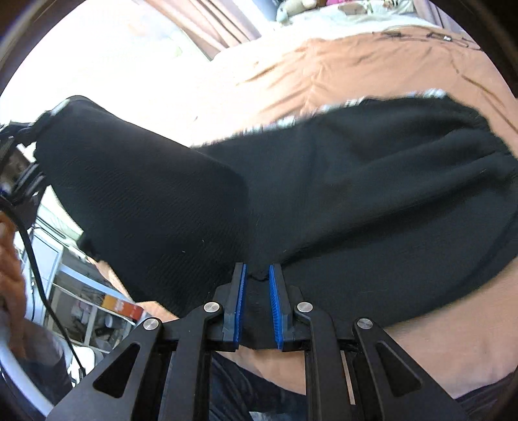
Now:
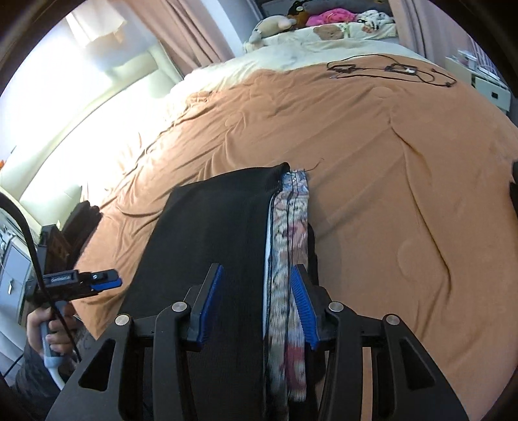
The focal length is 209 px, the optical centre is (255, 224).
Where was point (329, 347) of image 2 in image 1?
on the gripper
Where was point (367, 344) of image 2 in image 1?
on the gripper
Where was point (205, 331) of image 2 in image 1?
on the gripper
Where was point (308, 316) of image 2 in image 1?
on the gripper
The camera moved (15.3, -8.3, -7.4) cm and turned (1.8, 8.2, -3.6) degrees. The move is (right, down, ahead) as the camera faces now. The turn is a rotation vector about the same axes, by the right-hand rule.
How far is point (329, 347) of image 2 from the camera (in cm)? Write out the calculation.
Same point in image 1: it moves with the camera, so can't triangulate
Depth: about 6.4 cm
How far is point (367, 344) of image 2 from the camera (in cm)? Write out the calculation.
Same point in image 1: it moves with the camera, so can't triangulate
Depth: about 6.4 cm
